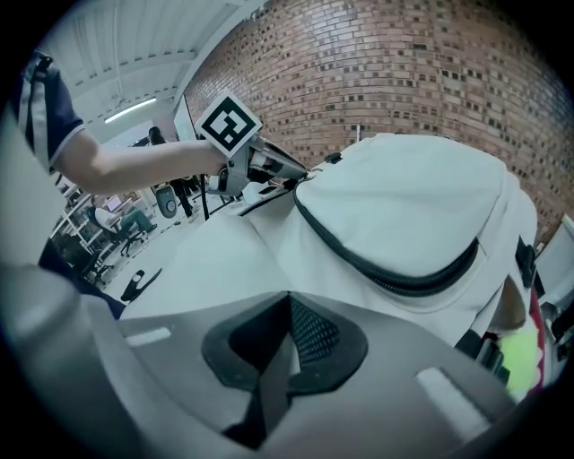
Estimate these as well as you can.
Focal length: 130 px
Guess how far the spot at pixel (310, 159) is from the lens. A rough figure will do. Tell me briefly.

Approximately 135 cm.

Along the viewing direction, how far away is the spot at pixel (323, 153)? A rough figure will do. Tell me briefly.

Somewhere near 123 cm.

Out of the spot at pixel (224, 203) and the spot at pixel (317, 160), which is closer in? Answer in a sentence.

The closer one is the spot at pixel (317, 160).

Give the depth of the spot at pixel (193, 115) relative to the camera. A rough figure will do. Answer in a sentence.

That's 204 cm.

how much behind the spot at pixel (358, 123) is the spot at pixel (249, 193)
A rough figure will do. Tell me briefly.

93 cm more distance.

